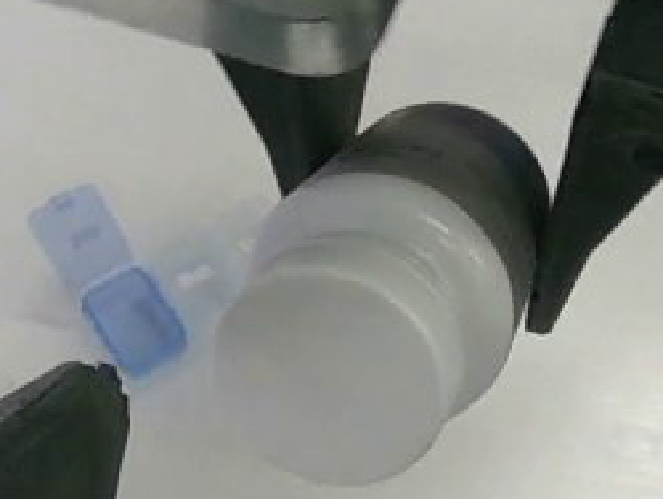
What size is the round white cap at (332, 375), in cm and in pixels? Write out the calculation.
Actual span ≈ 4.0 cm
Endpoints: (267, 459), (417, 266)
Apparent span = √((417 - 267)² + (459 - 266)²) = 244 px
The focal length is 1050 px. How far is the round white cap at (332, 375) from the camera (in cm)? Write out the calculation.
Distance = focal length · actual span / apparent span = 1050 · 4.0 / 244 = 17.2 cm
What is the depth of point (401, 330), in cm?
15.6
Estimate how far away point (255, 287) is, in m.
0.158
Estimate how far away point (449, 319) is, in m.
0.165
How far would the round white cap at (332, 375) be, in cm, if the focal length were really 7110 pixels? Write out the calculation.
Distance = focal length · actual span / apparent span = 7110 · 4.0 / 244 = 116.6 cm
